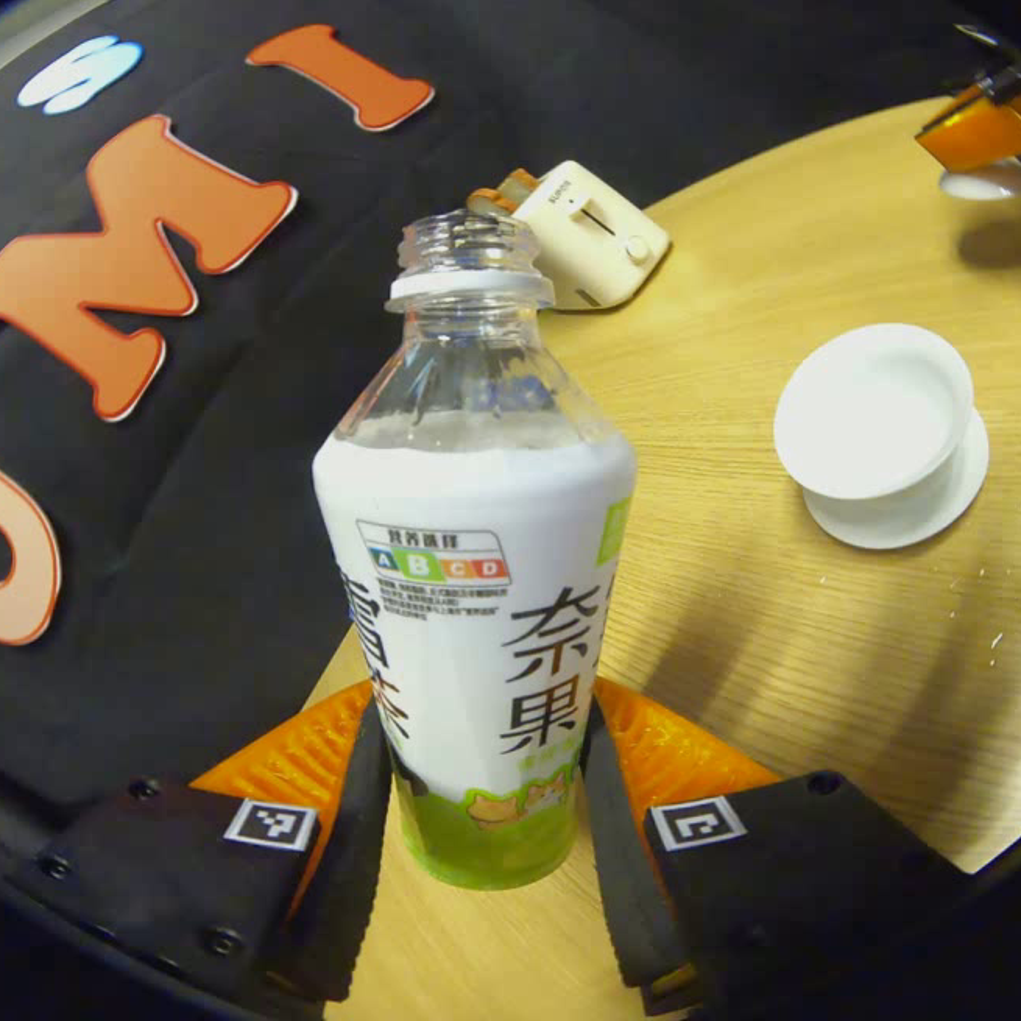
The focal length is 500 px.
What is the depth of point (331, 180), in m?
0.48
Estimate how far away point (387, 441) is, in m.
0.07
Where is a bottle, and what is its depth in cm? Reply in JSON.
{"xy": [474, 469], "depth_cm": 7.0}
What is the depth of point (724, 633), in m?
0.20
